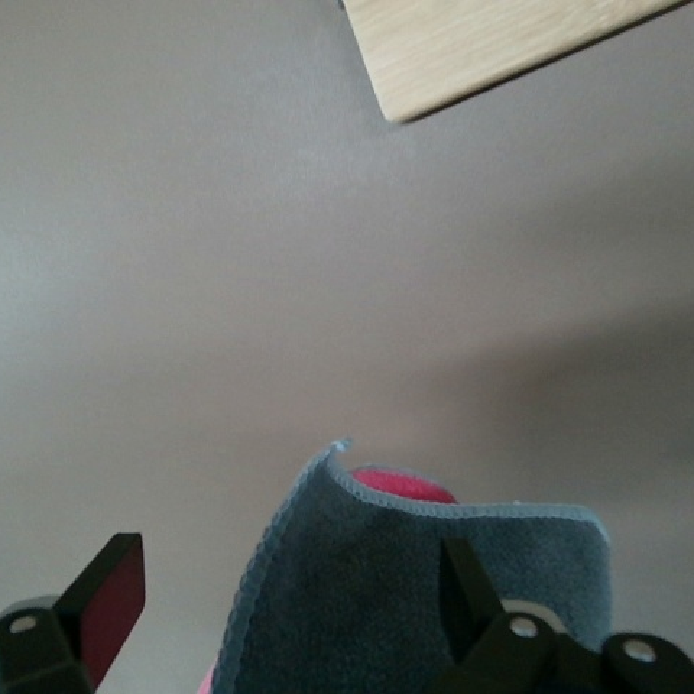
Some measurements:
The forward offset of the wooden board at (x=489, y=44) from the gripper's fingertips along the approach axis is 10.7 centimetres.
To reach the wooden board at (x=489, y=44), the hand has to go right.
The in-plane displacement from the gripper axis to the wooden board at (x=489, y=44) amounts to 8.2 centimetres to the right and 18.6 centimetres up.
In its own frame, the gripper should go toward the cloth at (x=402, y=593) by 3.1 centimetres to the right and 0.9 centimetres down.
